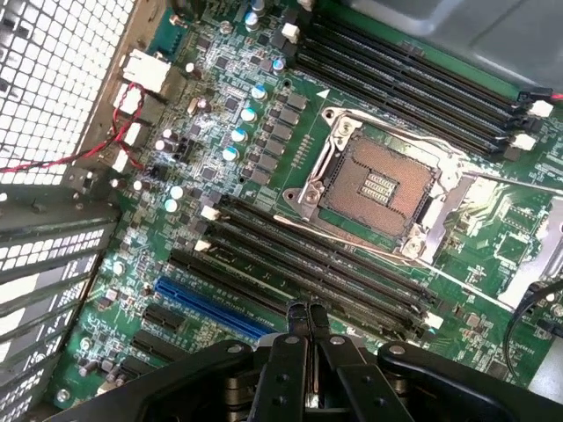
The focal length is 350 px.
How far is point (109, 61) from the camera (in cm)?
18.3
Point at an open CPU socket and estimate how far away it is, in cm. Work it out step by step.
Pixel: (377, 185)
Edges: (317, 158), (449, 213)
Size in pixels = sqrt((449 - 317)^2 + (213 - 158)^2) = 143 px
True size ≈ 8.4 cm
Distance from the camera = focal length * true size / size in pixels = 350 * 8.4 / 143 = 20.6 cm
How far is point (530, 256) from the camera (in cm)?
21.1
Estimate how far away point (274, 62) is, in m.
0.207
